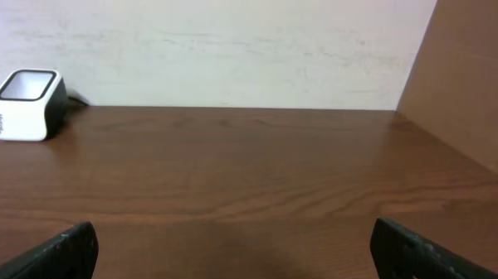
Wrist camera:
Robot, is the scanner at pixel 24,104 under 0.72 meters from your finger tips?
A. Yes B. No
A
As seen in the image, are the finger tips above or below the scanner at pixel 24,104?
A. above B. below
B
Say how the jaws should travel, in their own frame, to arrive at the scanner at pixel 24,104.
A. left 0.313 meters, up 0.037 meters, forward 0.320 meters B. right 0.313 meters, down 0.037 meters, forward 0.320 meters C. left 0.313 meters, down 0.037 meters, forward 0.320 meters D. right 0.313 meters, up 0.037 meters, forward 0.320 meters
C
